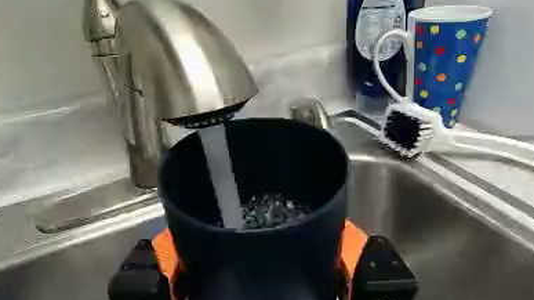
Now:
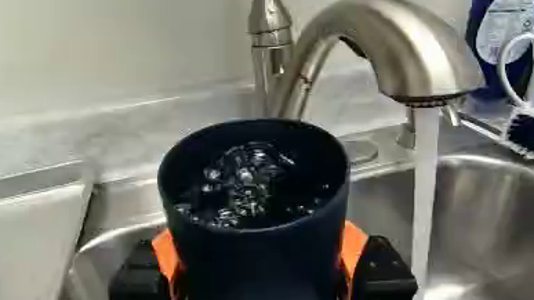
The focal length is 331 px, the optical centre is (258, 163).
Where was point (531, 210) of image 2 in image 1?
[409, 207]
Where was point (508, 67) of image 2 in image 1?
[384, 63]
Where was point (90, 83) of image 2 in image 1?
out of view
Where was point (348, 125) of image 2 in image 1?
hidden
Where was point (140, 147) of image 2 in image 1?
out of view
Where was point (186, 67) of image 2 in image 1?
[39, 80]
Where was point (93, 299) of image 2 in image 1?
out of view
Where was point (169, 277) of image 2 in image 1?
on the gripper
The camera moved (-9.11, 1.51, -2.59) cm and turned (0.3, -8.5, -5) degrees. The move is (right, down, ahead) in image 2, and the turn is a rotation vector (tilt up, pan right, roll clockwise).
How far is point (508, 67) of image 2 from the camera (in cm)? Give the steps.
In image 1: (384, 63)
Lens distortion: small
Without the rotation = (384, 63) rotated by (-0.3, 8.5, 5) degrees = (453, 72)
Shift in x = 453 - 508 = -55 px
Pixels from centre = 453 - 258 = 195 px
Depth = (focal length × move right - pixels from centre × move ahead) / shift = (331 × (-9.11) - 195 × (-2.59)) / (-55) = (-3015.41 - (-505.05)) / (-55) = -2510.36 / (-55) = 45.6 cm
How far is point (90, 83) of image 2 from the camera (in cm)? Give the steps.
In image 1: out of view, so can't triangulate
Estimated depth ≈ 42.6 cm
